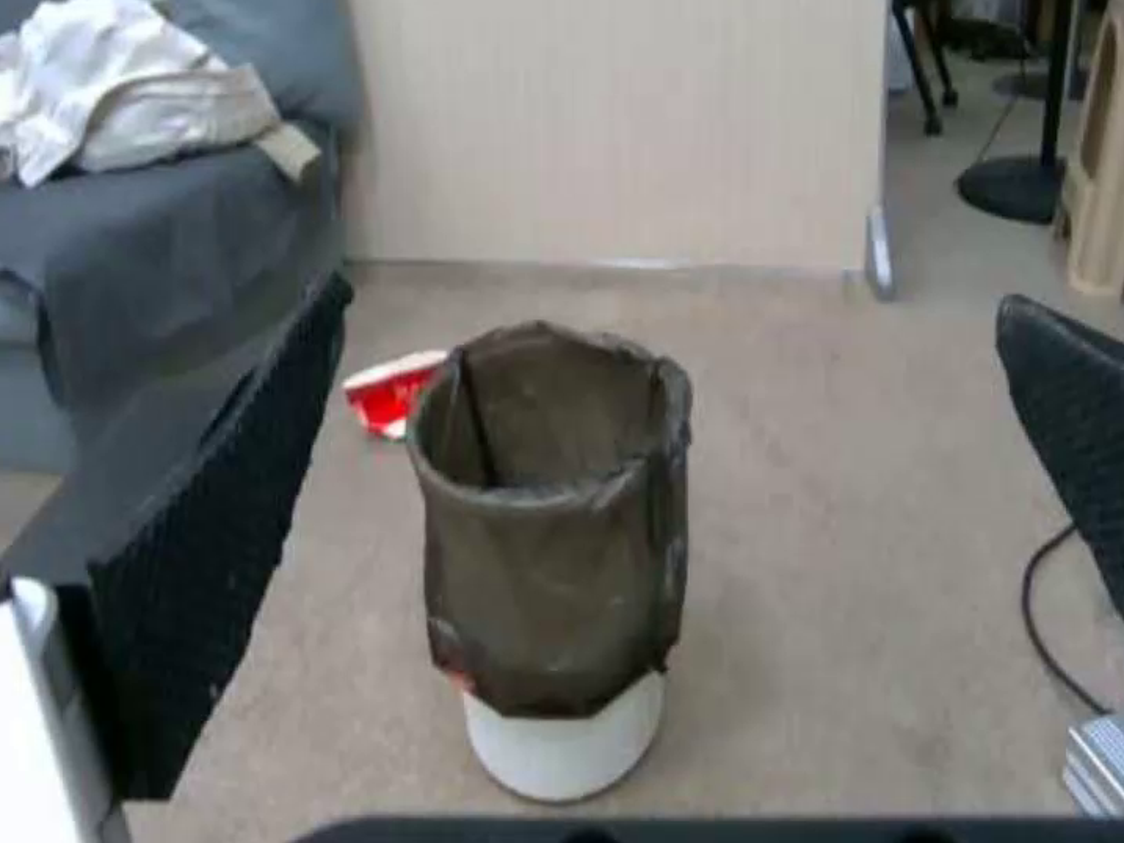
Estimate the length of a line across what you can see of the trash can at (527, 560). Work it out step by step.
Real size ≈ 21.9 cm
Edges: (425, 558), (685, 565)
Size in pixels = √((685 − 425)² + (565 − 558)²) = 260 px
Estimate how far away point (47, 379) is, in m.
1.046
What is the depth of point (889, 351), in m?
1.343
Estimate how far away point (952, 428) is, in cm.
114.0
